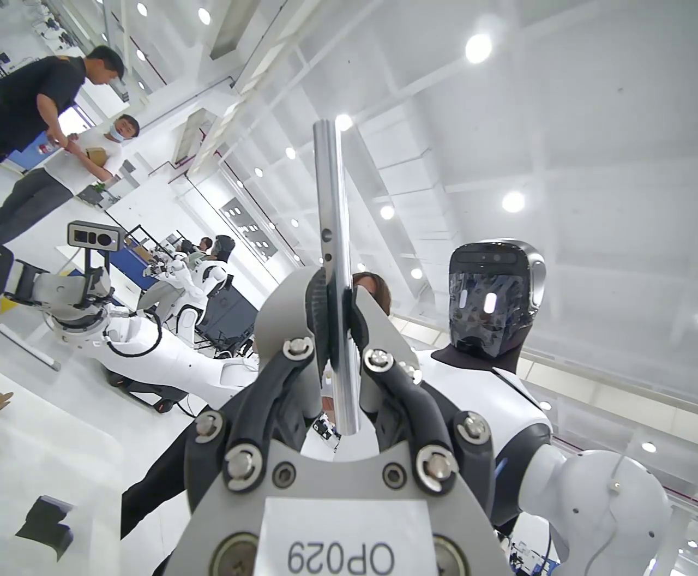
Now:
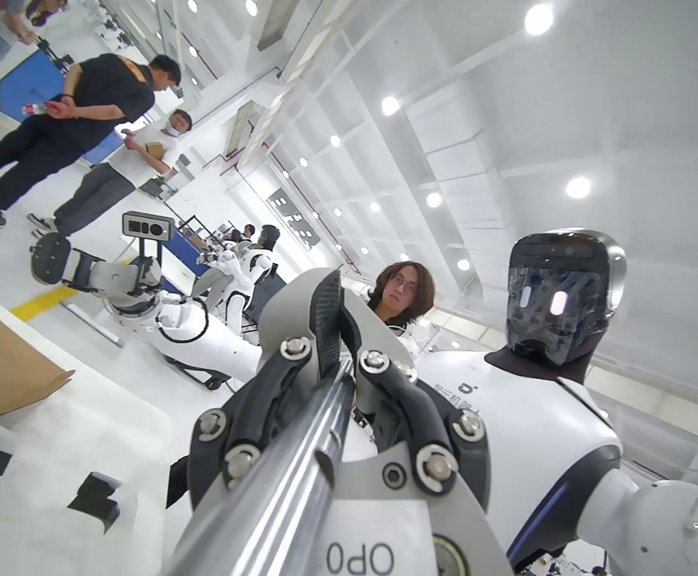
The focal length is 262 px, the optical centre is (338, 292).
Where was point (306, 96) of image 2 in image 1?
[260, 108]
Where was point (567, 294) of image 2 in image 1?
[496, 295]
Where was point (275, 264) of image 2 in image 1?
[230, 275]
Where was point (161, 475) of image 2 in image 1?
[113, 503]
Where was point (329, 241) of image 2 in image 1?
[287, 252]
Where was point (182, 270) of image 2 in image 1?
[126, 283]
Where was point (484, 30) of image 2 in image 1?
[429, 57]
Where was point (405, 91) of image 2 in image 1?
[358, 109]
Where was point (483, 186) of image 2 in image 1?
[430, 200]
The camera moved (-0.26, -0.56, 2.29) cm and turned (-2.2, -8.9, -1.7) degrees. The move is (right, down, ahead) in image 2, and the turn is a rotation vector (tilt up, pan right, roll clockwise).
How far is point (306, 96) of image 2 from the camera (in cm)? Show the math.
In image 1: (260, 108)
Lens distortion: too large to triangulate
Depth by eye: about 448.1 cm
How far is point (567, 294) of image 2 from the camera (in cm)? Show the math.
In image 1: (496, 295)
Lens distortion: too large to triangulate
Depth by eye: about 38.5 cm
